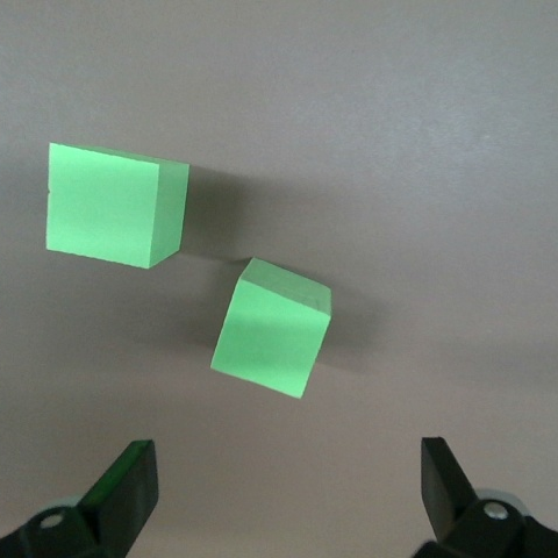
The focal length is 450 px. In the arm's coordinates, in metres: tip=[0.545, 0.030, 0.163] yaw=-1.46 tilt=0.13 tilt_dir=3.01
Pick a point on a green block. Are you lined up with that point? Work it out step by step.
Green block: pixel (116, 202)
Going straight down, the gripper lands at: (304, 347)
Error right in the picture ~ -0.105 m
Error up in the picture ~ 0.080 m
Picture right, in the arm's axes = (cos(yaw), sin(yaw)) = (cos(-1.46), sin(-1.46)) = (0.111, -0.994)
Picture up, in the arm's axes = (-sin(yaw), cos(yaw)) = (0.994, 0.111)
Move = error right * picture right + error up * picture up = -0.105 * (0.111, -0.994) + 0.080 * (0.994, 0.111) = (0.068, 0.113) m
New position = tip + move = (0.545, 0.030) + (0.068, 0.113) = (0.613, 0.143) m
Length of the move = sqrt(0.068**2 + 0.113**2) = 0.132 m
Lined up (within 0.02 m)? 0.132 >= 0.02, so no
